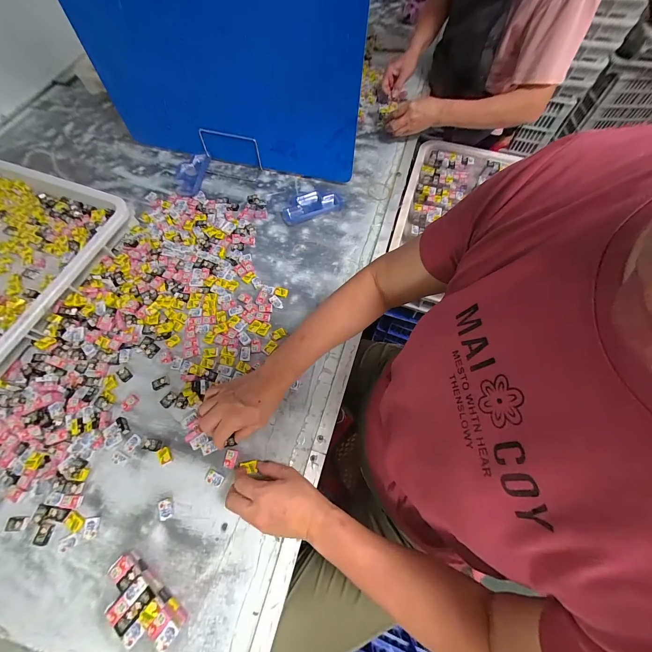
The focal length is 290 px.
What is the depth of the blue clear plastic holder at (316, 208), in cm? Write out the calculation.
Endpoints: (282, 217), (341, 197)
Actual size ≈ 15.0 cm
Apparent size = √((341 − 282)² + (217 − 197)²) = 62 px
Distance = focal length × actual size / apparent size = 290 × 15.0 / 62 = 70.2 cm
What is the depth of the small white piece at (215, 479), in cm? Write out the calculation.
Endpoints: (206, 474), (223, 483)
Actual size ≈ 2.9 cm
Apparent size = √((223 − 206)² + (483 − 474)²) = 19 px
Distance = focal length × actual size / apparent size = 290 × 2.9 / 19 = 44.3 cm
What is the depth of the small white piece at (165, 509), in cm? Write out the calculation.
Endpoints: (165, 497), (165, 521)
Actual size ≈ 3.5 cm
Apparent size = 521 − 497 = 24 px
Distance = focal length × actual size / apparent size = 290 × 3.5 / 24 = 42.3 cm
